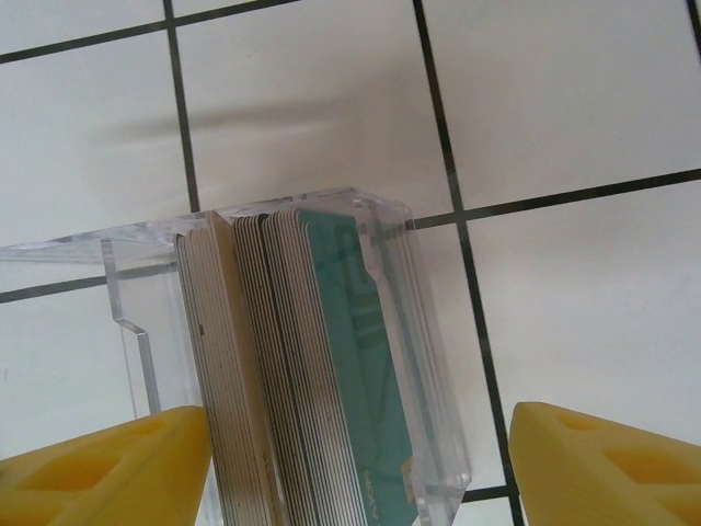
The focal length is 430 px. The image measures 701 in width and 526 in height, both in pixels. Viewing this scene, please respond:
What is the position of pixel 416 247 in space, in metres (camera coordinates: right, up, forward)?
(0.025, 0.008, 0.162)

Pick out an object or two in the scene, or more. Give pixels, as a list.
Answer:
- teal card (351, 329)
- credit cards (274, 373)
- clear box (131, 285)

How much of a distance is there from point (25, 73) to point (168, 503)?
19.0 cm

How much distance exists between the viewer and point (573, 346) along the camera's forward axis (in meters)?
0.155

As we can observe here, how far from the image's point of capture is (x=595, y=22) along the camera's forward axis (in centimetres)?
16.3

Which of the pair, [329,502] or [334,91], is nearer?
[329,502]

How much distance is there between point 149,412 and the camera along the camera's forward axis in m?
0.165

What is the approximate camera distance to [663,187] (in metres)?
0.157

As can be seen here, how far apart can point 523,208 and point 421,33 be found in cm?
7.9

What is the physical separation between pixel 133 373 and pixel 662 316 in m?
0.198

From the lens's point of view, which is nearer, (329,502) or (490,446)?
(329,502)

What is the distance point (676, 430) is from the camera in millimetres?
151

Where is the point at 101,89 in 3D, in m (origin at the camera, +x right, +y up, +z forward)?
(-0.102, 0.073, 0.176)

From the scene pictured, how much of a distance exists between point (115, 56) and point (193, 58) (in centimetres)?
3.3

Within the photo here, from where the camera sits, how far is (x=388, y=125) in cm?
16.6

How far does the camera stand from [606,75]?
0.162 meters

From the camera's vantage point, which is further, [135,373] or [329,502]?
[135,373]

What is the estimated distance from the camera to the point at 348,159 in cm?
16.6
